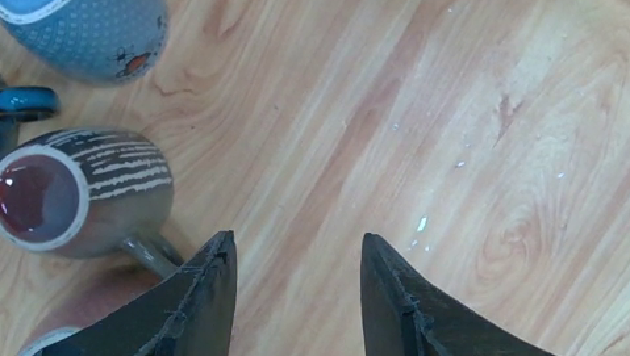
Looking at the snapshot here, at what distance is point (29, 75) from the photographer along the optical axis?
0.304 metres

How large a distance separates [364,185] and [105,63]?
0.474ft

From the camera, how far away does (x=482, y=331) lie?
8.7cm

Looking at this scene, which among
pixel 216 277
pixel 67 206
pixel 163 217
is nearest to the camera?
pixel 216 277

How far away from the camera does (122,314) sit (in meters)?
0.089

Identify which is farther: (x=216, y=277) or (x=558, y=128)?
(x=558, y=128)

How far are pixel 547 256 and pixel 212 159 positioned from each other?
18.8cm

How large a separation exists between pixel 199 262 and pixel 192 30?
8.41 inches

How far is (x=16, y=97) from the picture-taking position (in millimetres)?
261

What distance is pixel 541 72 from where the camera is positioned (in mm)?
307

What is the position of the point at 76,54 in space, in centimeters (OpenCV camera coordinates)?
(-10.5, -5.5, 24.8)

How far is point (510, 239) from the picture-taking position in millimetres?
308

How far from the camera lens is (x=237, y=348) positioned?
307 mm

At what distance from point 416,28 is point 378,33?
0.021 meters

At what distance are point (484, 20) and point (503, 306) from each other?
0.507 feet

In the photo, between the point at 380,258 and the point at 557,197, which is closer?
the point at 380,258

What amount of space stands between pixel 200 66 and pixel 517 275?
0.205 meters

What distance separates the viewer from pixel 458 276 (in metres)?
0.308

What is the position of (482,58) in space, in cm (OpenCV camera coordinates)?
(8.9, -6.4, 30.6)

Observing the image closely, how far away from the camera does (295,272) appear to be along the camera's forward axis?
0.307 meters

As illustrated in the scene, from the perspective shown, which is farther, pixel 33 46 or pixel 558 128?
pixel 558 128

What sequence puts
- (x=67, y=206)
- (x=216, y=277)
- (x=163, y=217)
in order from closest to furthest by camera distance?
(x=216, y=277) → (x=67, y=206) → (x=163, y=217)

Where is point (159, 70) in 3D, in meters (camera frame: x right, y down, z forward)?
(-0.084, -0.058, 0.305)
